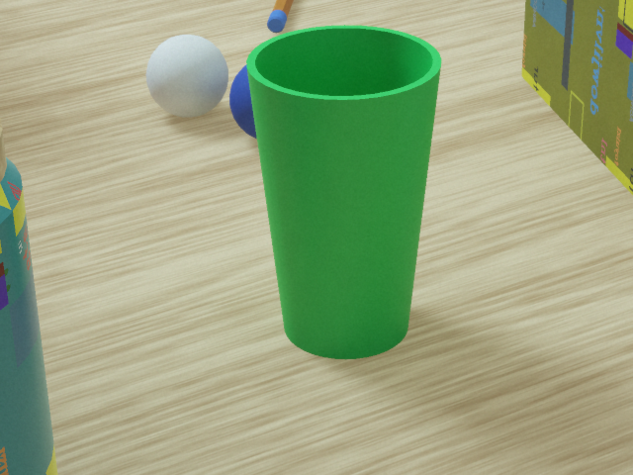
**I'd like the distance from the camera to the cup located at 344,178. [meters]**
0.514 m

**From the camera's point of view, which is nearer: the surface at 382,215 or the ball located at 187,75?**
the surface at 382,215

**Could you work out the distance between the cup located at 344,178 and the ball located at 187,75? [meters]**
0.226 m

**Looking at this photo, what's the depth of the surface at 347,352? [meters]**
0.556 m

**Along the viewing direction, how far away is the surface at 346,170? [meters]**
0.513 m

